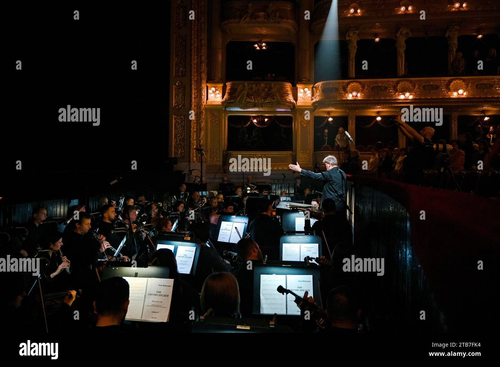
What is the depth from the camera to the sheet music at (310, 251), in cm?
488.3
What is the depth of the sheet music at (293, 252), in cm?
488.3
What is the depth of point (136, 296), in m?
3.39
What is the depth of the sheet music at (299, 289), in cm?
360.4
